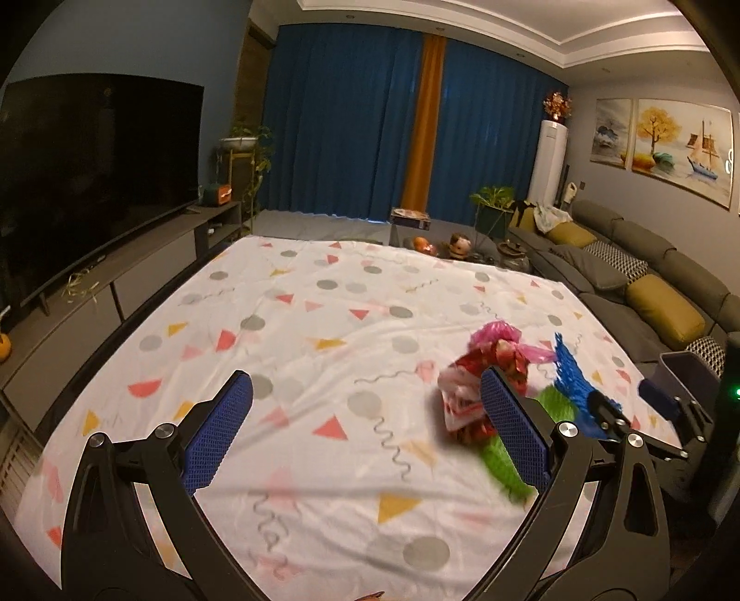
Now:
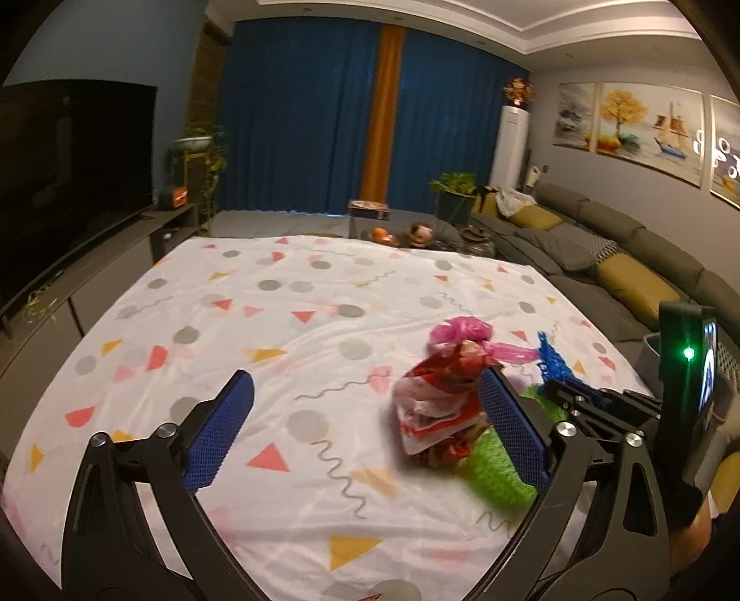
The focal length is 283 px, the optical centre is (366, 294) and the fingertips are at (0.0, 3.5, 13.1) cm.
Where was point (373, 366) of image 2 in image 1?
[420, 360]
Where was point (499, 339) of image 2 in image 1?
[526, 342]
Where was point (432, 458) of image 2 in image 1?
[467, 435]
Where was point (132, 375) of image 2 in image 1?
[200, 354]
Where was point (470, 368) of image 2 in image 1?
[503, 361]
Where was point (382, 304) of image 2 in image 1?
[427, 308]
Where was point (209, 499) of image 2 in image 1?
[276, 459]
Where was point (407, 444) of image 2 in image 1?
[448, 421]
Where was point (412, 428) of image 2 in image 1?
[453, 408]
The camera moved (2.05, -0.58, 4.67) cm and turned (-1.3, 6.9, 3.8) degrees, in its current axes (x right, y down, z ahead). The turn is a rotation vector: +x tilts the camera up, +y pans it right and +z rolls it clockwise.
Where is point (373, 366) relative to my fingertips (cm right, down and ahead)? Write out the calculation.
Match in image 1: (420, 360)
Lens distortion: too large to triangulate
Estimated depth ≈ 26.2 cm
Right of the camera ≈ 0.7 cm
Down from the camera ≈ 6.9 cm
Offset = (right, down, depth) − fingertips = (0.7, 6.9, 26.2) − (0.0, 3.5, 13.1) = (0.7, 3.4, 13.1) cm
If I closed now, would that point be between the fingertips? no
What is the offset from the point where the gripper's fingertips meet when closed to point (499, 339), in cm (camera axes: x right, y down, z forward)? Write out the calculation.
Match in image 1: (526, 342)
Lens distortion: too large to triangulate
Estimated depth ≈ 32.4 cm
Right of the camera ≈ 16.7 cm
Down from the camera ≈ 5.7 cm
Offset = (right, down, depth) − fingertips = (16.7, 5.7, 32.4) − (0.0, 3.5, 13.1) = (16.7, 2.2, 19.3) cm
If I closed now, would that point be between the fingertips? no
